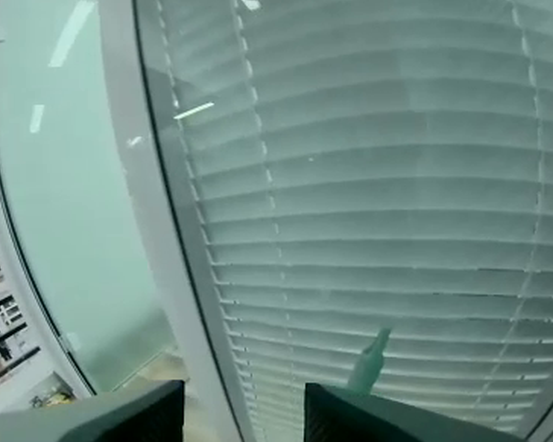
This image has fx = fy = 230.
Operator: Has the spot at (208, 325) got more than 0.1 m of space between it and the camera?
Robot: Yes.
